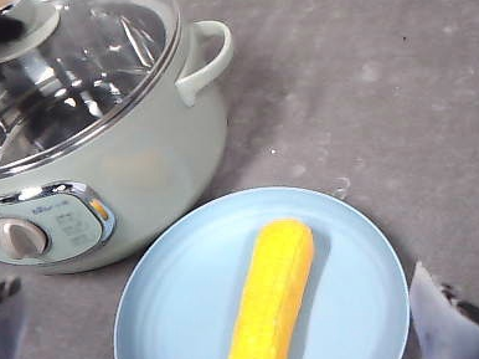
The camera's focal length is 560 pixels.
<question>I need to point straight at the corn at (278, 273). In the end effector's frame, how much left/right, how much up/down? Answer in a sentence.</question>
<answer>The sideways and vertical offset from the gripper's axis to the corn at (278, 273) is 3.7 centimetres right and 11.5 centimetres down.</answer>
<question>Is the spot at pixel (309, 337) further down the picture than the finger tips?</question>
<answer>Yes.</answer>
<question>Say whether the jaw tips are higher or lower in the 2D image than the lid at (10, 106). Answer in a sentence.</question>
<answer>In the 2D image, the jaw tips appear lower than the lid at (10, 106).</answer>
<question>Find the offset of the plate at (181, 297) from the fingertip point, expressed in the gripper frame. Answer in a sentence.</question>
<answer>I'd say 3.0 centimetres left, 15.7 centimetres down and 24.3 centimetres forward.</answer>
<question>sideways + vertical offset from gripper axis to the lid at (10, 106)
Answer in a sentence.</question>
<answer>In the gripper frame, pointing the fingers straight at the lid at (10, 106) calls for a shift of 19.6 centimetres left and 4.8 centimetres down.</answer>
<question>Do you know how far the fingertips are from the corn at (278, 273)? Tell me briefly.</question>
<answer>Roughly 23.8 centimetres.</answer>
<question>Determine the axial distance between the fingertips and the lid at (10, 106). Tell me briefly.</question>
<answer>Roughly 39.5 centimetres ahead of the tips.</answer>
